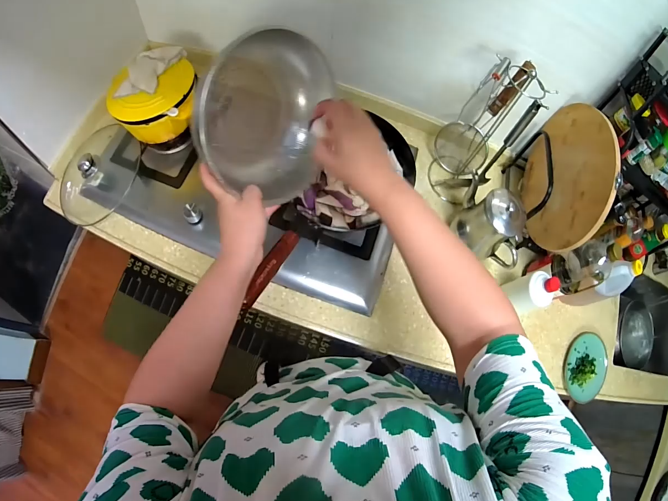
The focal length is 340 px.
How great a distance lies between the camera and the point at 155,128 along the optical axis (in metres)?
0.605

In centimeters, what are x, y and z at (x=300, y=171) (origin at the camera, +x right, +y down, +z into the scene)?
(-5.4, -12.8, 54.9)

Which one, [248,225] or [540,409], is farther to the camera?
[248,225]

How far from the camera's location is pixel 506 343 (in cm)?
33.0

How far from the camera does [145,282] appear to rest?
143.8cm

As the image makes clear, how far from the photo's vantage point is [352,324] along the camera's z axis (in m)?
0.704

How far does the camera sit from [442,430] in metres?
0.267

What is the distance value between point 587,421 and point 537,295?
1.615 m

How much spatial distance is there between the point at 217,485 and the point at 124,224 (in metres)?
0.668

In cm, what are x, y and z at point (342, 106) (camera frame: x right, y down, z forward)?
(1.3, -18.3, 40.9)

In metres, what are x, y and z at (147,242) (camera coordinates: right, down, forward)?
(-0.422, -0.011, 0.698)

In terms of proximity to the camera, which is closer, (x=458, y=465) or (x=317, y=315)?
(x=458, y=465)

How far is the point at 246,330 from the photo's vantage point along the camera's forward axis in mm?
1471

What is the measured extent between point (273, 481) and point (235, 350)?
1.352 m

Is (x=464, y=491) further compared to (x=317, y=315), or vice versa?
(x=317, y=315)

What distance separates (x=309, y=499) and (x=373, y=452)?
0.067m

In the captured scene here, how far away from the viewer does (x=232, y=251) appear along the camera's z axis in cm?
38.6

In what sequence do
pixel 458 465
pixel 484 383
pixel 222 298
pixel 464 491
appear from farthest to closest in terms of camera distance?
pixel 222 298 → pixel 484 383 → pixel 458 465 → pixel 464 491

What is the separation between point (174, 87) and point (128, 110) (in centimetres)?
11.1

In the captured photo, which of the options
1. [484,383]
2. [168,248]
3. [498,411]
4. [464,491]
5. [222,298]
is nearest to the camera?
[464,491]

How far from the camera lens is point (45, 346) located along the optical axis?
1184mm

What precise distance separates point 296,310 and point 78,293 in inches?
54.47

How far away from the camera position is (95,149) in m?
0.707
